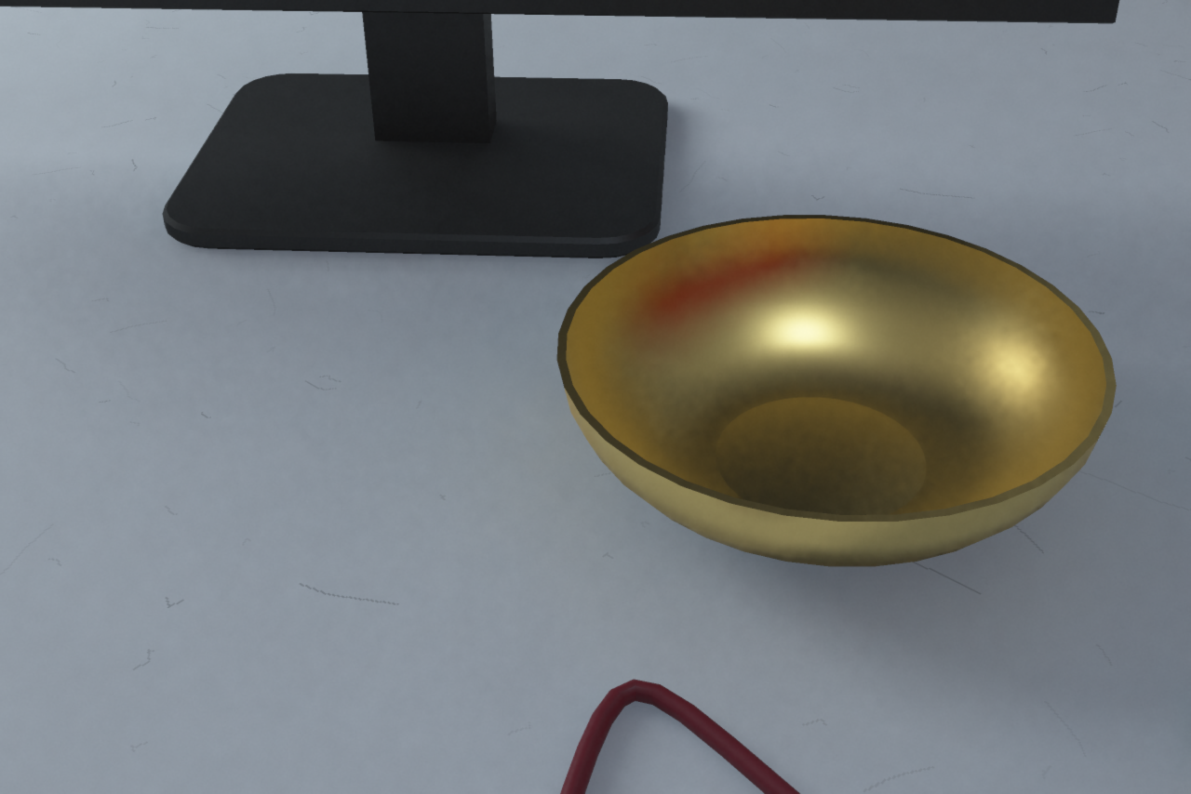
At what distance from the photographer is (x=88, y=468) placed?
1.744 ft

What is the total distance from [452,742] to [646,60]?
48.8cm

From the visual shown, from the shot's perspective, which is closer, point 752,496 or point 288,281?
point 752,496

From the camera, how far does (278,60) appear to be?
82.6 cm

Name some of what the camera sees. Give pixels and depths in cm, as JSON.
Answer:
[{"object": "monitor", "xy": [463, 138], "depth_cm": 71.7}]

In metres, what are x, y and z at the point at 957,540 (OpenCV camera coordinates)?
(0.105, 0.042, 0.441)

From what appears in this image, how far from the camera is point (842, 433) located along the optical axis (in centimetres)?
53.7

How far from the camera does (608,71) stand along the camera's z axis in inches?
31.90

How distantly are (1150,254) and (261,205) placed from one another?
0.385 metres

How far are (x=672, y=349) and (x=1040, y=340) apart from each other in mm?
130

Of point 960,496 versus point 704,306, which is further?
point 704,306

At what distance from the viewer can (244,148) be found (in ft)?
2.348

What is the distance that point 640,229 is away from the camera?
0.648m

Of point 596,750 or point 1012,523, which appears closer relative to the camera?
point 596,750

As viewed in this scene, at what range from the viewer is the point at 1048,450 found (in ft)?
1.633

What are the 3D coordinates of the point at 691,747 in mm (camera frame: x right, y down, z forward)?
(27, 98, 425)

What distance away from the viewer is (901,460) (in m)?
0.524

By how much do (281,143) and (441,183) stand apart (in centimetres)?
9.0
